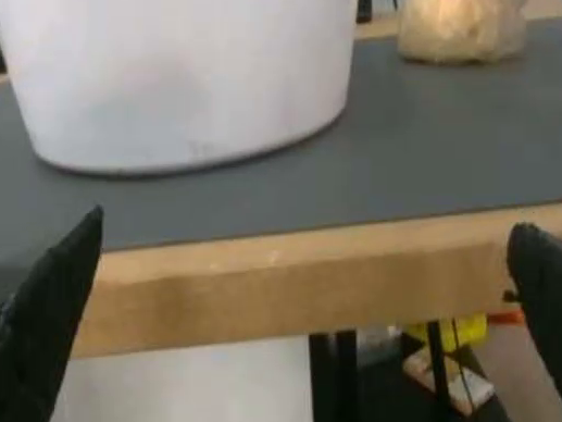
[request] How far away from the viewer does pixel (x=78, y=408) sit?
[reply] 1.004 meters
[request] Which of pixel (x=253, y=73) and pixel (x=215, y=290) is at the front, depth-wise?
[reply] Pixel (x=215, y=290)
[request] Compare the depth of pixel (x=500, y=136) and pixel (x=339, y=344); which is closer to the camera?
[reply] Pixel (x=500, y=136)
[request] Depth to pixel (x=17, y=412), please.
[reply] 0.093 meters
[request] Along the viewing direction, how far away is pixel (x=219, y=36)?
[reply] 0.231 meters
